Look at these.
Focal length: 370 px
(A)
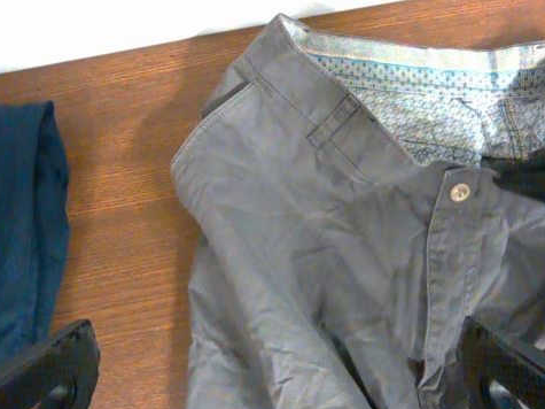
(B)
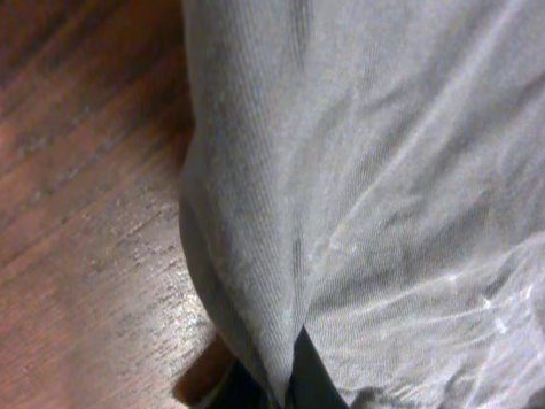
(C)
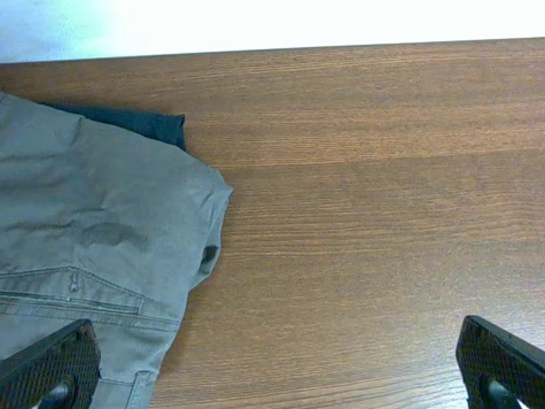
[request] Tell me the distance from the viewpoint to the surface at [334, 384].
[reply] 38.9 cm.
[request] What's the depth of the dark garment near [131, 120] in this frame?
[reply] 40.5 cm.
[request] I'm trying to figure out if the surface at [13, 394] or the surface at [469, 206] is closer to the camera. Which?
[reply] The surface at [13, 394].
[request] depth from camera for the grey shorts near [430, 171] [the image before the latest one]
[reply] 9.9 cm.
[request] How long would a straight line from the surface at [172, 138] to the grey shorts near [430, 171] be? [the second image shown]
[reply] 6.7 cm.
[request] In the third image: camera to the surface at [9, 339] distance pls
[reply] 31.7 cm.
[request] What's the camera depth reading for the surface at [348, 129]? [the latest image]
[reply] 44.2 cm.
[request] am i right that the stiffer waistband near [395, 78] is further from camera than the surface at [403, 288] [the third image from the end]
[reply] Yes.
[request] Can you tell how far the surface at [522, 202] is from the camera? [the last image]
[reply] 42.8 cm.
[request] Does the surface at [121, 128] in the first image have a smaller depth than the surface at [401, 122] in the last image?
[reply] Yes.
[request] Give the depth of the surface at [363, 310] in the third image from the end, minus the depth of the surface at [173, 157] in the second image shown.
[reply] 21.1 cm.
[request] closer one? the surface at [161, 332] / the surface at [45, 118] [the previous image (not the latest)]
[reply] The surface at [45, 118].
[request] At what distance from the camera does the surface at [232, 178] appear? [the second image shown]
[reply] 7.5 cm.
